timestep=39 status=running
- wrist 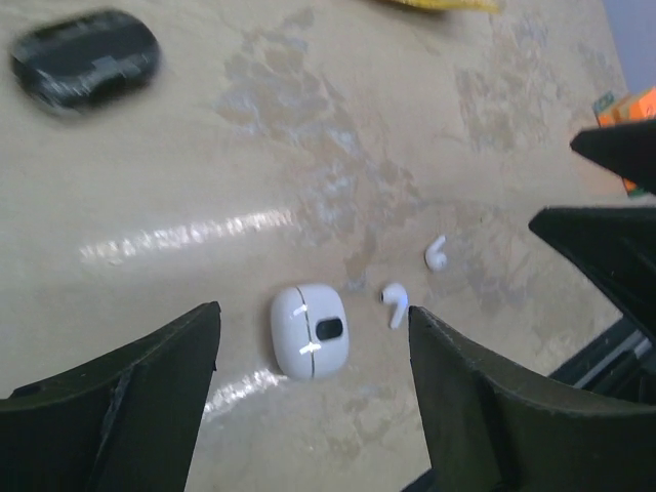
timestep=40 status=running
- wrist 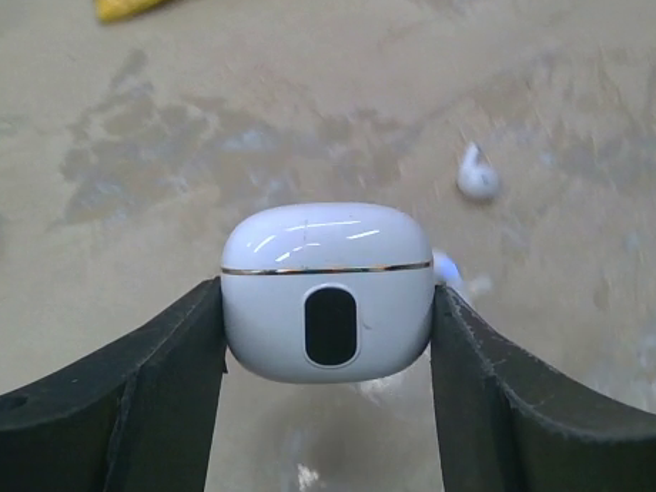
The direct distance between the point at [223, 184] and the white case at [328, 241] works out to 14.2 centimeters.
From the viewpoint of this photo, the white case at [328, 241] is 13.1 centimeters away.
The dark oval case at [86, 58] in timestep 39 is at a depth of 18.2 centimeters.
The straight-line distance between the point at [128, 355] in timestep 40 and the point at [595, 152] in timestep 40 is 23.7 centimeters.
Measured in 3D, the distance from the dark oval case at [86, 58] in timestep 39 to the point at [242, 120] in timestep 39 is 8.6 centimeters.
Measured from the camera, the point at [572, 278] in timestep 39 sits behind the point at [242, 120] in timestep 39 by 17.3 centimeters.
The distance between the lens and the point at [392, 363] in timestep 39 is 27.8 centimeters.
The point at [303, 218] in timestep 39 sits 25.7 centimeters from the camera.
